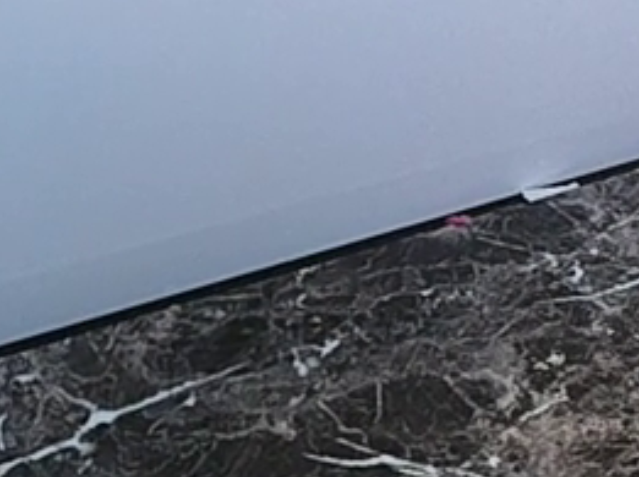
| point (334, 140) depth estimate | 643 millimetres |
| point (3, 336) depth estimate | 581 millimetres |
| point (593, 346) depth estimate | 578 millimetres |
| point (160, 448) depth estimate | 488 millimetres |
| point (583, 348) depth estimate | 575 millimetres |
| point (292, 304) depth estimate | 605 millimetres |
